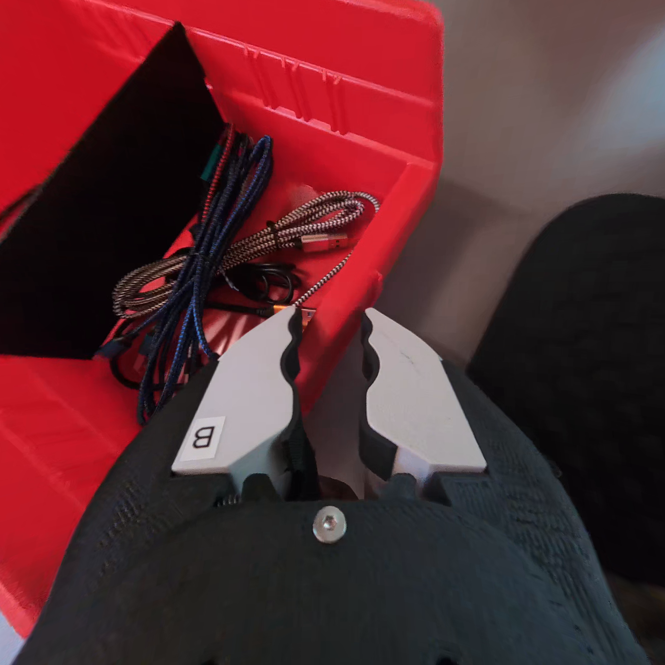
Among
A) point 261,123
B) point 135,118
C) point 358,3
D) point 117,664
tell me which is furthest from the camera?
point 261,123

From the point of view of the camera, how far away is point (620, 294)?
137mm

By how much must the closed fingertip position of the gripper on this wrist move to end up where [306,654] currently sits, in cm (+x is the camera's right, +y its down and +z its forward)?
(-0.2, 4.6, -11.9)

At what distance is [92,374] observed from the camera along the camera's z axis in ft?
0.617

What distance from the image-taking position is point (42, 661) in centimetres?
3.9

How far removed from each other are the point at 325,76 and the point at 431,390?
0.146 metres

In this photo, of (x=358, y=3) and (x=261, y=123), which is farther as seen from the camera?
(x=261, y=123)

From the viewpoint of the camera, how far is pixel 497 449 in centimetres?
6.8

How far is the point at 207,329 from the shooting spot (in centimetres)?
19.2

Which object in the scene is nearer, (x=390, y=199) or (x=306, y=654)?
(x=306, y=654)

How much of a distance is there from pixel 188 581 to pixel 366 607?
27 millimetres

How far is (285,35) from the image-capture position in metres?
0.123

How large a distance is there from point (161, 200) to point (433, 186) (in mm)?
171

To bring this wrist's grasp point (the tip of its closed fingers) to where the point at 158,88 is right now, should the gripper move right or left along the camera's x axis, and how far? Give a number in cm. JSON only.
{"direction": "left", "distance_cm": 9.5}

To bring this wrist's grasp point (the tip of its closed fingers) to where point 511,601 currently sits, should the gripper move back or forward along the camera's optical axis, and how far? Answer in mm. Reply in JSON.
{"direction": "back", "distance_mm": 115}

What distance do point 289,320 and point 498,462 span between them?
8.7 cm

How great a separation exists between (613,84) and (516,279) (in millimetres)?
155

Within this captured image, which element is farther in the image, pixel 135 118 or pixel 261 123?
pixel 261 123

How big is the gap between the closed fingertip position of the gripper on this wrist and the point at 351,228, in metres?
0.072

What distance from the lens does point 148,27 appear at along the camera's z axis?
0.163 metres

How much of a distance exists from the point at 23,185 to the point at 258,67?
21.5 centimetres

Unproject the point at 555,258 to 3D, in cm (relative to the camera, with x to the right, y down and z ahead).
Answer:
(11.6, -3.9, 14.6)

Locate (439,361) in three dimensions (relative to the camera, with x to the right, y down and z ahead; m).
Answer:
(0.039, 0.010, 0.101)

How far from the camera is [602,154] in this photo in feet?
0.563

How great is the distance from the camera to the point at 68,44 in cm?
19.8

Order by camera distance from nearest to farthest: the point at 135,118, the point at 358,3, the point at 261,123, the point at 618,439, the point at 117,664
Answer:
the point at 117,664 < the point at 358,3 < the point at 618,439 < the point at 135,118 < the point at 261,123

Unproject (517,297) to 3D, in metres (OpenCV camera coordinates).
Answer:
(0.097, -0.018, 0.146)
